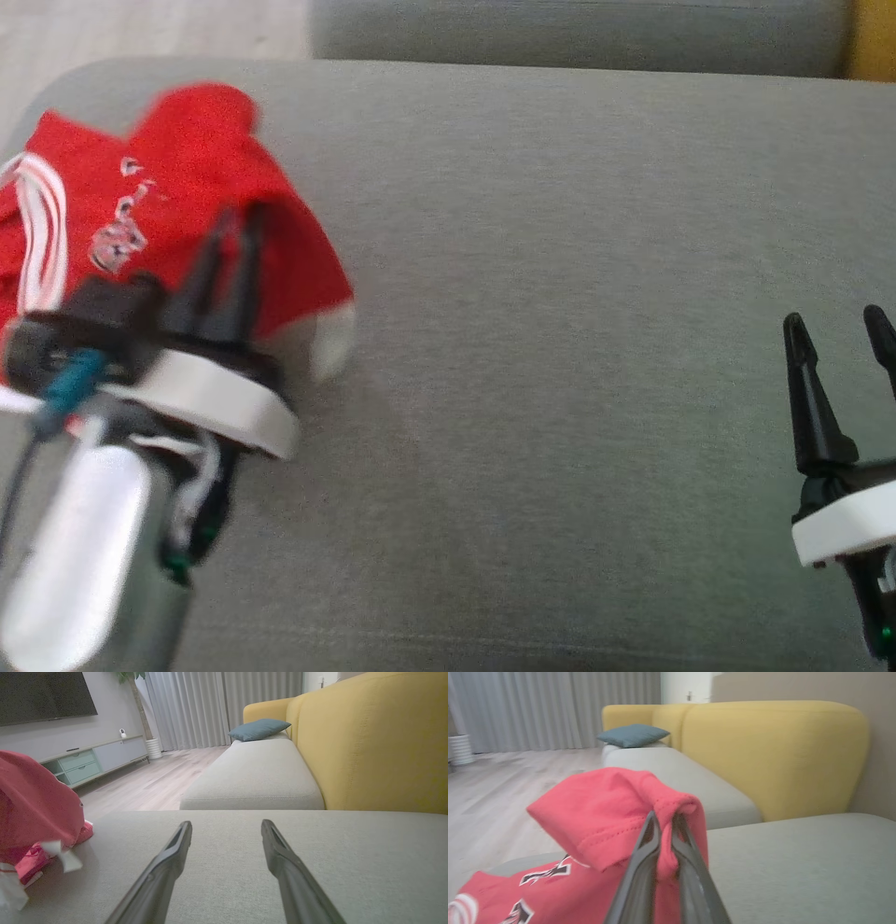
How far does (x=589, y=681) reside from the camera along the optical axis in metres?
3.177

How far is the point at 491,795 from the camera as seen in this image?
5.279 ft

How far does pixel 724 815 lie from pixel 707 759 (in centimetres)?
61.3

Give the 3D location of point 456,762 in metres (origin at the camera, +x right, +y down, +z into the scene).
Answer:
(-2.636, -0.437, 2.337)

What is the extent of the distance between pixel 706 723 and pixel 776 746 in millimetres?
604

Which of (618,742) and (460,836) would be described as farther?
(618,742)

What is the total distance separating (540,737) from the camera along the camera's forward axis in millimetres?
3258

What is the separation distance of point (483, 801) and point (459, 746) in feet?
5.077

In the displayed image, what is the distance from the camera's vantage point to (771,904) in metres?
0.310

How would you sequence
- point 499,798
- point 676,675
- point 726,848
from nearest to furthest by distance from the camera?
1. point 726,848
2. point 499,798
3. point 676,675

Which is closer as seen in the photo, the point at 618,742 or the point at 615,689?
the point at 618,742

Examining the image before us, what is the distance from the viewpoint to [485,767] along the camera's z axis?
2.372 m

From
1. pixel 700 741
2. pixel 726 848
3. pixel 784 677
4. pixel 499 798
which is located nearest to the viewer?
pixel 726 848

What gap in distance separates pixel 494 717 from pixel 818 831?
163.79 inches

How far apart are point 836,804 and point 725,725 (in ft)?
1.877

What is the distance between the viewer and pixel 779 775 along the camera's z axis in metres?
0.703

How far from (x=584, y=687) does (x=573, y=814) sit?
3774 millimetres

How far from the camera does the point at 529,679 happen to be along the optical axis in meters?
2.928

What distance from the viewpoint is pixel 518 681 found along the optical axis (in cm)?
290.2

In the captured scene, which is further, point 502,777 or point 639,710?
point 639,710

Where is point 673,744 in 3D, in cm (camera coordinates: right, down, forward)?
(1.3, -47.3, 183.7)

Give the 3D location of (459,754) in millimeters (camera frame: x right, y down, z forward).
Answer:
(-2599, -541, 2339)

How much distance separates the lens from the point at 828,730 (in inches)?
24.21
